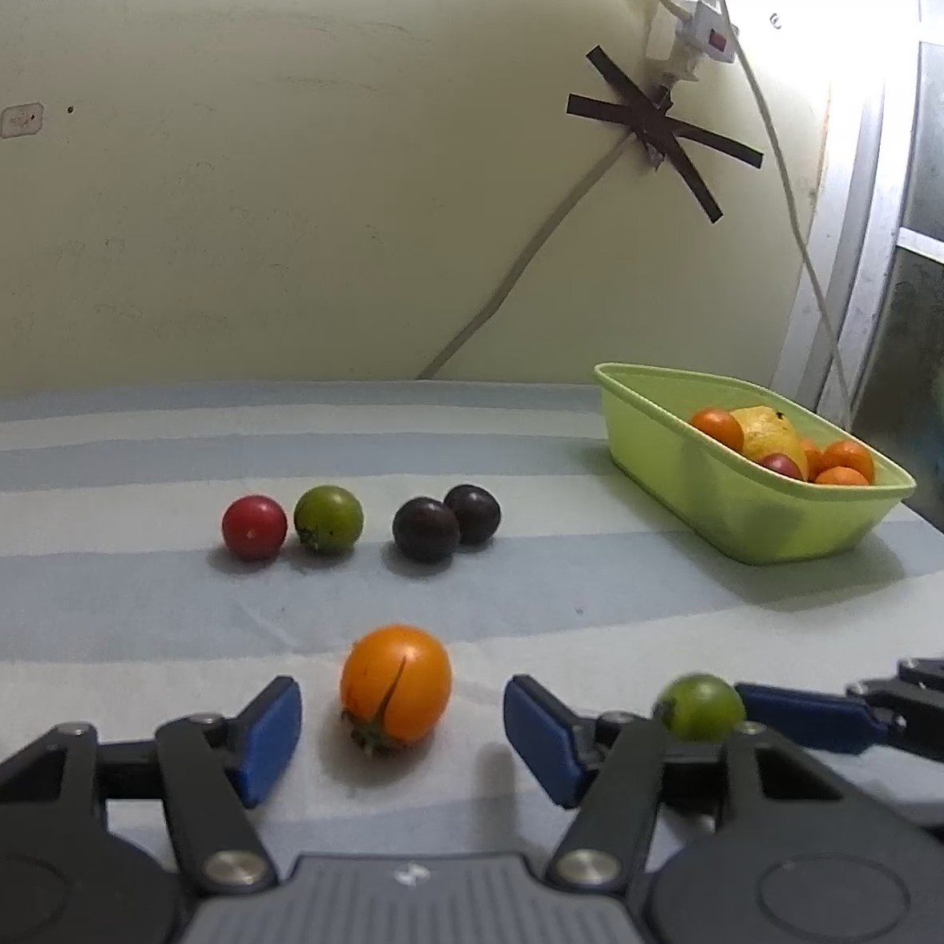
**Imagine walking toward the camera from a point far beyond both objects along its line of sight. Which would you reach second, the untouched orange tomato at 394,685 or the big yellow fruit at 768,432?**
the untouched orange tomato

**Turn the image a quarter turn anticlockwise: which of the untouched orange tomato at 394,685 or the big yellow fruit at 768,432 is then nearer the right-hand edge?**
the untouched orange tomato

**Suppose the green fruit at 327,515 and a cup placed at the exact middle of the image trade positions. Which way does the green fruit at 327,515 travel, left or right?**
right

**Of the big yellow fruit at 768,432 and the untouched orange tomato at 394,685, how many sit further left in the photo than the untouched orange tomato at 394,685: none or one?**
none

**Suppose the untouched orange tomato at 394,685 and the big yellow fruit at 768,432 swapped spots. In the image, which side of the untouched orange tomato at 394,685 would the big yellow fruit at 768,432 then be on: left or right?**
left

